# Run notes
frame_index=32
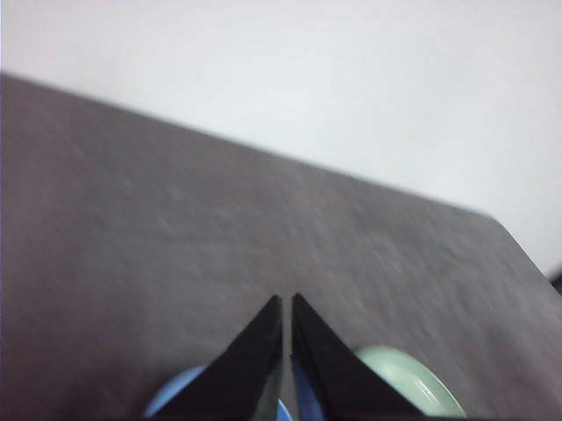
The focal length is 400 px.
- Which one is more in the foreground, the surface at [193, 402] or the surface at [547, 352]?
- the surface at [193, 402]
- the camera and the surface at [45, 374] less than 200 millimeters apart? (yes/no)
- no
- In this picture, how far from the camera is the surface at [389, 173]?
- 940 millimeters
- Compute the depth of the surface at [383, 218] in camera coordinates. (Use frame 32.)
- 840 millimeters
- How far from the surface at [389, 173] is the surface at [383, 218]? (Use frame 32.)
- 151 millimeters
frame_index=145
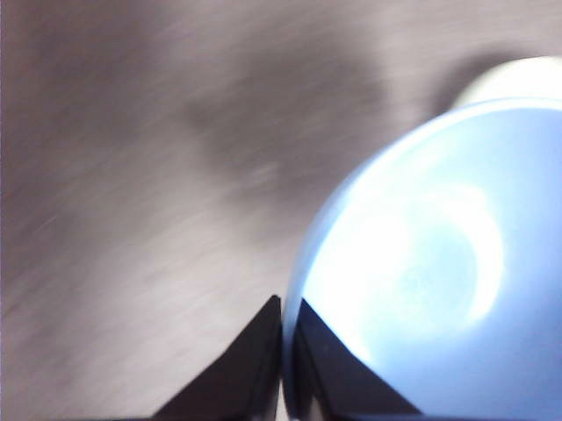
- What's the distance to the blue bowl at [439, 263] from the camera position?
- 153 millimeters
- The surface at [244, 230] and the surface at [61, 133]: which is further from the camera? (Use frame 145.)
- the surface at [244, 230]
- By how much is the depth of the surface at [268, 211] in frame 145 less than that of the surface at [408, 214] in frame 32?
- 664 millimeters
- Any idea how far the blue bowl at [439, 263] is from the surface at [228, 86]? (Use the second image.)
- 159 millimeters
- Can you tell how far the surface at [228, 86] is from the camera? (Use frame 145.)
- 240 millimeters
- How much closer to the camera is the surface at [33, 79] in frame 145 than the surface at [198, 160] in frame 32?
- 467 millimeters
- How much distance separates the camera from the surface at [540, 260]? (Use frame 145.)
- 150 millimeters
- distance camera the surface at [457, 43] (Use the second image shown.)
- 295 millimeters
